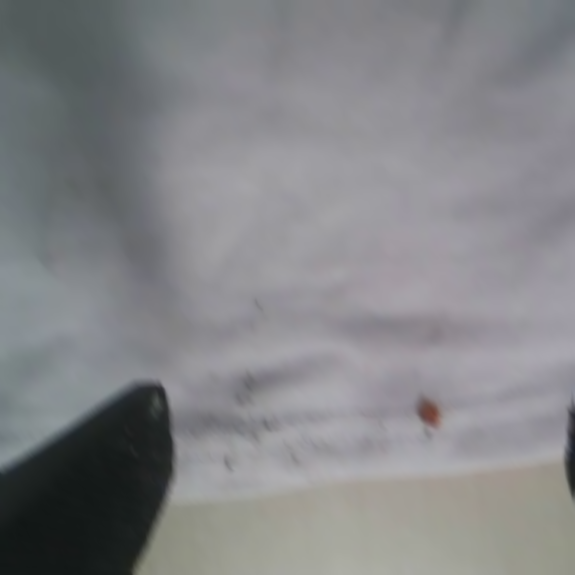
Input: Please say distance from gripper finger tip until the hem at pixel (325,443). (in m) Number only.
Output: 0.040
